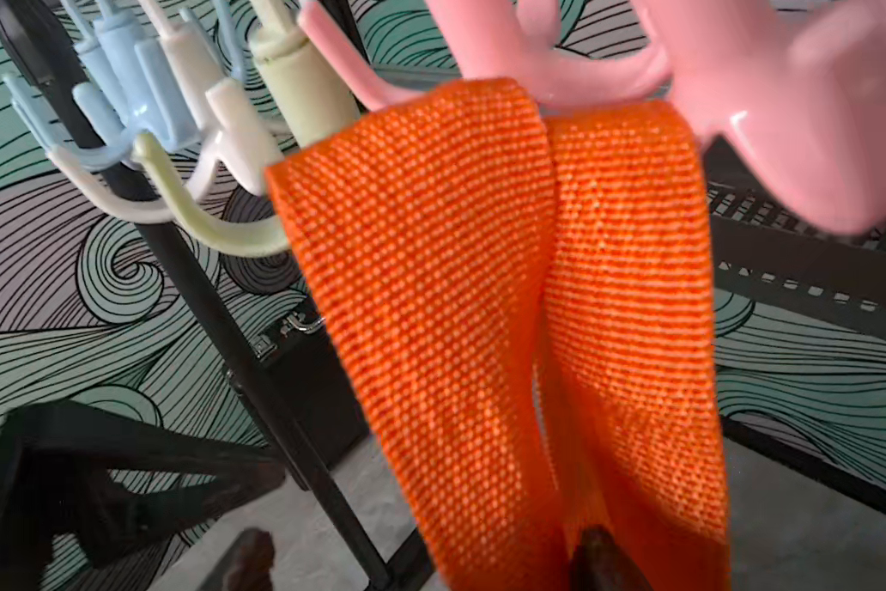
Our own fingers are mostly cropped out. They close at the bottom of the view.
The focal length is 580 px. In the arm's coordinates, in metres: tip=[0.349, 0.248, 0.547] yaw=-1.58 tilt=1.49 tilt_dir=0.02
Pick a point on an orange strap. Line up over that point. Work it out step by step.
Orange strap: at (500, 240)
Where the gripper would land: (413, 558)
Offset right in the image ≈ 0.025 m
Offset up in the image ≈ 0.014 m
Image right, in the arm's axes = (cos(yaw), sin(yaw)) = (cos(-1.58), sin(-1.58)) = (-0.009, -1.000)
Image up, in the arm's axes = (-sin(yaw), cos(yaw)) = (1.000, -0.009)
Move = offset right × image right + offset up × image up = 0.025 × (-0.009, -1.000) + 0.014 × (1.000, -0.009) = (0.014, -0.025) m
Target = tip + move = (0.349, 0.248) + (0.014, -0.025) = (0.363, 0.223) m
Length of the move = √(0.014² + (-0.025)²) = 0.029 m
Lined up before moving (within 0.02 m)? 0.029 ≥ 0.02, so no
